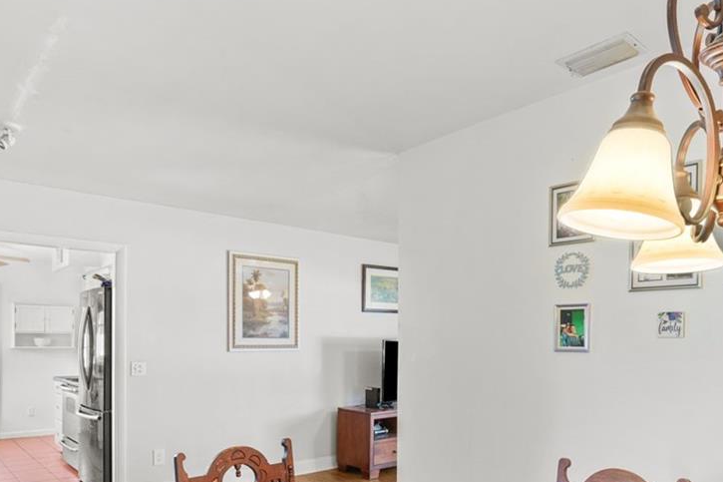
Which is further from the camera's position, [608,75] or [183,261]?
[183,261]

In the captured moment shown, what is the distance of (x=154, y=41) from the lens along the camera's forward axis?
7.84 feet

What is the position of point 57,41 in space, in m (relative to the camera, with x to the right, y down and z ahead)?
(-1.14, -0.71, 2.39)

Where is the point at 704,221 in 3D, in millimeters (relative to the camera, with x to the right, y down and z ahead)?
(684, -28, 1191)

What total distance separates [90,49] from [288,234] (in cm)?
329

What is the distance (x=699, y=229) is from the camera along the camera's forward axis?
122 centimetres

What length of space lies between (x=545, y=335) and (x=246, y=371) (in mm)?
3235

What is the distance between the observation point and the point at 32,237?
13.8 feet

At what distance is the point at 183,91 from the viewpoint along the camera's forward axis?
2805 millimetres

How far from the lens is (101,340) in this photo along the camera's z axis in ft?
15.6

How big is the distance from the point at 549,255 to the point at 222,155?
2.01 metres

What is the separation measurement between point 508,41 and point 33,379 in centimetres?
813

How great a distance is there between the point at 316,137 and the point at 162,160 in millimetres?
1047

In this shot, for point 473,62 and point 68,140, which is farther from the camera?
point 68,140

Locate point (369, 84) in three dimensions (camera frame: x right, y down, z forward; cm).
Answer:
(4, -65, 273)

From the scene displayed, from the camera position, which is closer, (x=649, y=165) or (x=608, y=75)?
(x=649, y=165)

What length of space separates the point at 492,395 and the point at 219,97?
6.23ft

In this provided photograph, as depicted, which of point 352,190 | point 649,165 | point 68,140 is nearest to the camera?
point 649,165

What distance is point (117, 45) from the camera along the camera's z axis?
7.95ft

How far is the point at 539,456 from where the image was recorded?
8.36 ft

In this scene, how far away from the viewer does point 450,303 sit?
123 inches

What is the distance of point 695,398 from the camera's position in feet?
6.86

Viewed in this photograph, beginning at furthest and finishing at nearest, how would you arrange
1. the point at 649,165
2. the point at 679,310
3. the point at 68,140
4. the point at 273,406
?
the point at 273,406, the point at 68,140, the point at 679,310, the point at 649,165
